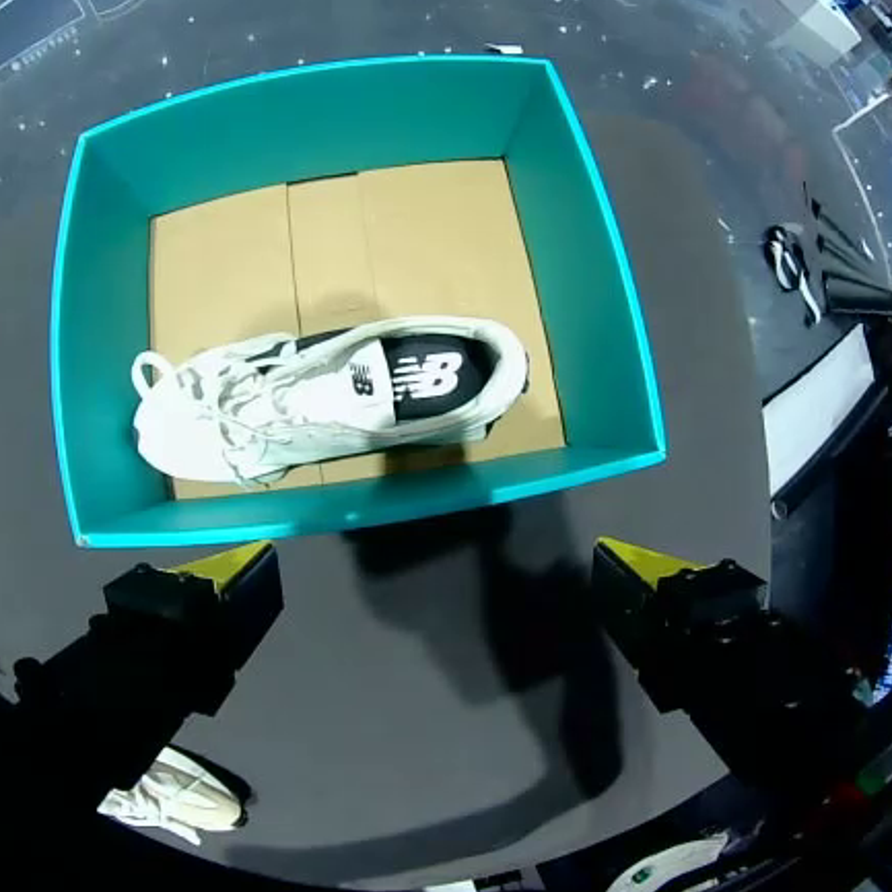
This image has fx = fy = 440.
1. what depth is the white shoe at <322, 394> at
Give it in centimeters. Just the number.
26.1
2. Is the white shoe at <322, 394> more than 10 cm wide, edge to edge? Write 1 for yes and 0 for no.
0
